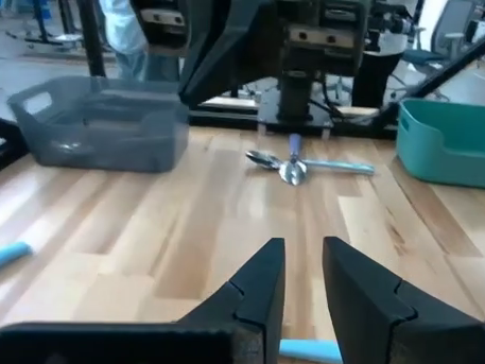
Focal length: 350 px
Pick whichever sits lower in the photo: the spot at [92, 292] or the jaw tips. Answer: The spot at [92, 292].
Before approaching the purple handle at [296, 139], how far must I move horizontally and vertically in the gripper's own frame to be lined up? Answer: 2.1 cm to the right / 5.0 cm down.
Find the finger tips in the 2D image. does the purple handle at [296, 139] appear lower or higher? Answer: Higher.
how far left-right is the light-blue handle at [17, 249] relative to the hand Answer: 23.2 cm to the left.
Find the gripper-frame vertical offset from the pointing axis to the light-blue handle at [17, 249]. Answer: 8.9 cm down.
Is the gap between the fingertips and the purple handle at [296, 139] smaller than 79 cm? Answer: Yes.
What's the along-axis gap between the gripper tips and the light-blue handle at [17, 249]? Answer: 15.9 cm.
